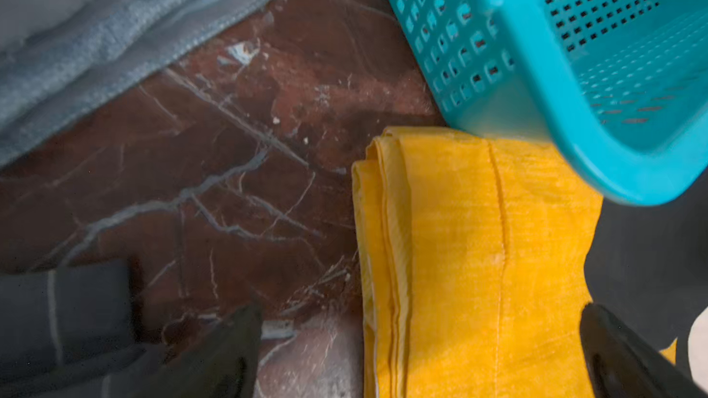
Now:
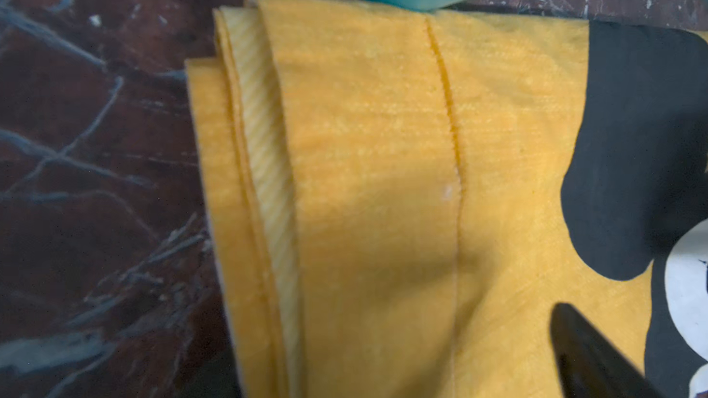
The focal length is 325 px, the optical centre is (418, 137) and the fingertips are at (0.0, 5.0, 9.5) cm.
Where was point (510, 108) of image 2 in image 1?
[542, 204]
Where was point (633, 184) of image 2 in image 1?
[649, 268]
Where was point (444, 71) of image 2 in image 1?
[498, 178]
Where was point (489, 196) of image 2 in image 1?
[524, 264]
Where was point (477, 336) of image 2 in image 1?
[514, 367]
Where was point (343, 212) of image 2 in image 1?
[436, 264]
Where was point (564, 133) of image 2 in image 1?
[585, 223]
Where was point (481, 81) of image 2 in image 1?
[523, 185]
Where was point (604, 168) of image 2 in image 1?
[625, 252]
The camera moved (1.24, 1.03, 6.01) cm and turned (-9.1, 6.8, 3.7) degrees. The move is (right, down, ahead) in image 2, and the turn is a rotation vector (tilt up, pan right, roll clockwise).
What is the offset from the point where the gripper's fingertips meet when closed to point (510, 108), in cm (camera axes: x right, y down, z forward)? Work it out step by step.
Match in image 1: (542, 204)
Lens distortion: small, but non-square pixels can throw off triangulation
Depth ≈ 11.4 cm
Right of the camera = (x - centre x) · depth / focal length = (510 - 418) · 11.4 / 325 = 3.2 cm
Down from the camera = (y - centre y) · depth / focal length = (108 - 137) · 11.4 / 325 = -1.0 cm
Offset = (right, down, depth) - fingertips = (3.2, -1.0, 11.4) - (0.0, 5.0, 9.5) = (3.2, -6.0, 1.9) cm
Would closing now pinch that exact spot? no
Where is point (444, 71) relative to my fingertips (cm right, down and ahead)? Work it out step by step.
Match in image 1: (498, 178)
Lens distortion: small, but non-square pixels can throw off triangulation
Depth ≈ 10.0 cm
Right of the camera = (x - centre x) · depth / focal length = (444 - 418) · 10.0 / 325 = 0.8 cm
Down from the camera = (y - centre y) · depth / focal length = (71 - 137) · 10.0 / 325 = -2.0 cm
Offset = (right, down, depth) - fingertips = (0.8, -2.0, 10.0) - (0.0, 5.0, 9.5) = (0.8, -7.0, 0.5) cm
Would closing now pinch that exact spot? no
